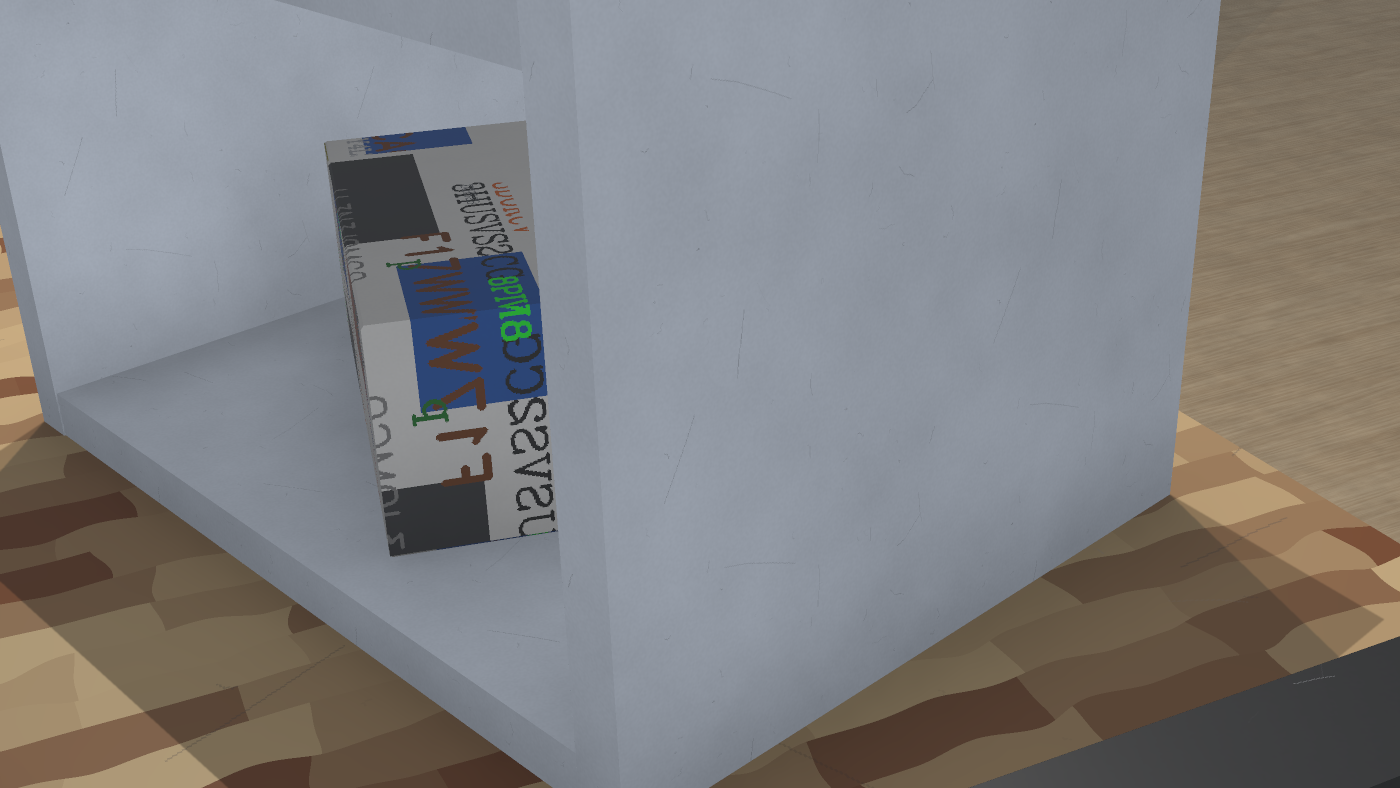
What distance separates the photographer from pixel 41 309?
0.517m

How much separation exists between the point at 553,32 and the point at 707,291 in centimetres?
6.2

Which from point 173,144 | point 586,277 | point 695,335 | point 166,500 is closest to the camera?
point 586,277

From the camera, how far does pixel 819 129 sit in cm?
33.2

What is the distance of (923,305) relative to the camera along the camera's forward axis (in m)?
0.373

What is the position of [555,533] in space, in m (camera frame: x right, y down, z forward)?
(-0.037, 0.036, 0.443)

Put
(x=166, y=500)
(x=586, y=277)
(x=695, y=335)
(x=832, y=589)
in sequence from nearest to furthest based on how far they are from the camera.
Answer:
(x=586, y=277) < (x=695, y=335) < (x=832, y=589) < (x=166, y=500)

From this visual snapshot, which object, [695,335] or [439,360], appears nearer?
[695,335]

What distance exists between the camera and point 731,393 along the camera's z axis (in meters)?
0.338

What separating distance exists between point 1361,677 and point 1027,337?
20.6cm

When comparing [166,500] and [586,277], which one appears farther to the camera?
[166,500]

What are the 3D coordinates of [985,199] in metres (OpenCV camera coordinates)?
(0.063, -0.043, 0.377)

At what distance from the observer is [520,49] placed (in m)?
0.294

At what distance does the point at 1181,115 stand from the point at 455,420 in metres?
0.195

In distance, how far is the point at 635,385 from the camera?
0.318 meters

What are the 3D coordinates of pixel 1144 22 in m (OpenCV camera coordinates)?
(0.104, -0.087, 0.399)

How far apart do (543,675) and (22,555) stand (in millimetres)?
173

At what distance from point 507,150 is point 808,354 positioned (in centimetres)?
20.4

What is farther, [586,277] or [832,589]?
[832,589]

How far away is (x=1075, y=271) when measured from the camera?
1.349 ft

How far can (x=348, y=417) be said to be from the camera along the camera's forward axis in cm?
50.8

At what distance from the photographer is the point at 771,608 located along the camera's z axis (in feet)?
1.208

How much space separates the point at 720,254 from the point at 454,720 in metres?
0.140
